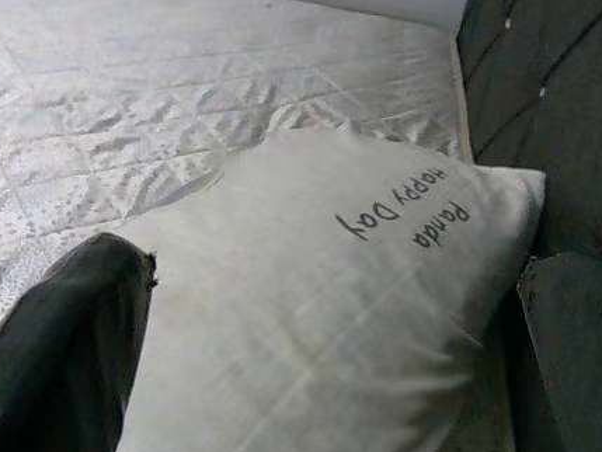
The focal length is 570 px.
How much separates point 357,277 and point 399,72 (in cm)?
77.3

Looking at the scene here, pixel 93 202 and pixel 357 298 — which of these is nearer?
pixel 357 298

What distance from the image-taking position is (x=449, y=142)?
0.925 m

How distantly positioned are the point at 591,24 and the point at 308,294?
399 mm

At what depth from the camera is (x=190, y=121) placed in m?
0.866

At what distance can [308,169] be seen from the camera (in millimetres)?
521

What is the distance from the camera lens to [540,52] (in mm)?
687

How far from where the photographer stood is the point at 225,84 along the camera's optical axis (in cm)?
96.7

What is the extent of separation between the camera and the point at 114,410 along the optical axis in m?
0.083

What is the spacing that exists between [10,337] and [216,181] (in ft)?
1.459

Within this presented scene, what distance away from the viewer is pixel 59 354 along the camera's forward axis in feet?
0.218

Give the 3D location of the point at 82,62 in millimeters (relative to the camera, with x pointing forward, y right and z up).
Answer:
(956, -361, 269)

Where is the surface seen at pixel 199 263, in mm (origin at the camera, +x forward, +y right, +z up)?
(402, -70, -26)

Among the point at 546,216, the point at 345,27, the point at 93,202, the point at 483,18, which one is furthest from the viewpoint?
the point at 345,27

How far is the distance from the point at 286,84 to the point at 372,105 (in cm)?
15.1

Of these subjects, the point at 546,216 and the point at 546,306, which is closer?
the point at 546,306

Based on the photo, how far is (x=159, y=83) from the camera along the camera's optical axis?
3.082 feet

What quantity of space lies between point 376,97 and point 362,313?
689 mm

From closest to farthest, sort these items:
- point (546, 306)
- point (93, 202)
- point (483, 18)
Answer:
1. point (546, 306)
2. point (93, 202)
3. point (483, 18)

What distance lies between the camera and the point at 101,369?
0.078 m

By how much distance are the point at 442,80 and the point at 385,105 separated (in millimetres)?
174

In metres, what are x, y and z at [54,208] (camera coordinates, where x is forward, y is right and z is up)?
(0.674, -0.289, 0.020)

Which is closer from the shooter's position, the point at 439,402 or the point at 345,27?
the point at 439,402
